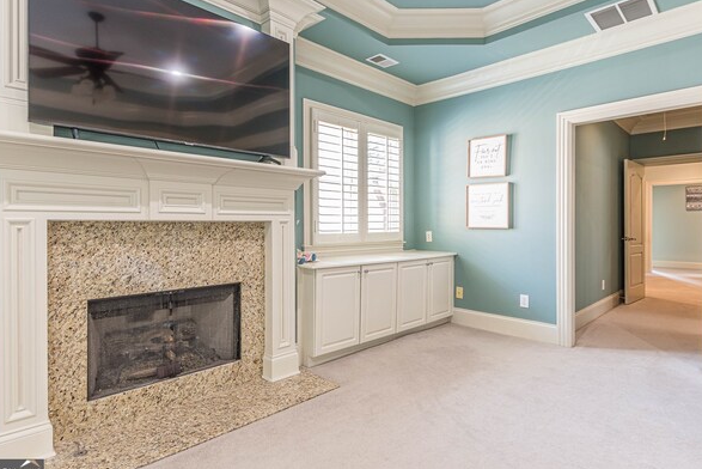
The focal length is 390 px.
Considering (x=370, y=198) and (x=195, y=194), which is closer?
(x=195, y=194)

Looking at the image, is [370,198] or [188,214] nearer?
[188,214]

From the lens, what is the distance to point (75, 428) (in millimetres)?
2065

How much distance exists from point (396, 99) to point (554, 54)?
1625 millimetres

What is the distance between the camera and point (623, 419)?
232 centimetres

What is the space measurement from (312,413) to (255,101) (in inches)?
81.8

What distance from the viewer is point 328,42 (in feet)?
11.3

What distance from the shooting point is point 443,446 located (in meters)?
2.04

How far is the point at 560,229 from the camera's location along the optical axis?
367 centimetres

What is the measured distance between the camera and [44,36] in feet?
6.10

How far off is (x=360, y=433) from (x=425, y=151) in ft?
11.1

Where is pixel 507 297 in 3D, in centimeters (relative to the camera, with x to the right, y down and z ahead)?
(163, 65, 407)

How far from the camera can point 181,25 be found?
7.59 ft

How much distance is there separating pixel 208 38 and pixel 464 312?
361cm

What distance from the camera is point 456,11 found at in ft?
11.0

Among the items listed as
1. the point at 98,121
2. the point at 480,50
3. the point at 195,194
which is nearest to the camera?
the point at 98,121

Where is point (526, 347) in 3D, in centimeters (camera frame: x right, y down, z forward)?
(164, 105, 364)

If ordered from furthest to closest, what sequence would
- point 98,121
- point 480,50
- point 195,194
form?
1. point 480,50
2. point 195,194
3. point 98,121

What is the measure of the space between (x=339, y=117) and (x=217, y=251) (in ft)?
6.15

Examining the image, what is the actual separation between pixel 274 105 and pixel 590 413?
288 cm

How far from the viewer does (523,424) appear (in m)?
2.27

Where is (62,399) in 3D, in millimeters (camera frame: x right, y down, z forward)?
(-1498, 853, 2030)

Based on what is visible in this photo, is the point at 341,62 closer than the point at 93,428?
No
